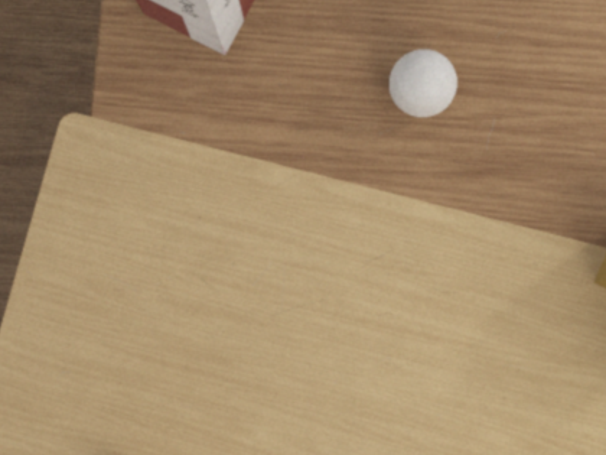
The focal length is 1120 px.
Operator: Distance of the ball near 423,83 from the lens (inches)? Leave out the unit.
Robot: 31.4
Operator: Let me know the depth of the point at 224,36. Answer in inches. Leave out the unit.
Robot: 32.3
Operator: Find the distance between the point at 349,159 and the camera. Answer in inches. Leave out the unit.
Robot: 33.1
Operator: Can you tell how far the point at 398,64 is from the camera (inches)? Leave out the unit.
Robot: 31.9
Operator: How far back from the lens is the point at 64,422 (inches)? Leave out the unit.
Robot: 32.2
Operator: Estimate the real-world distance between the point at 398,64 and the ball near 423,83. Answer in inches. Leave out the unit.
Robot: 1.0
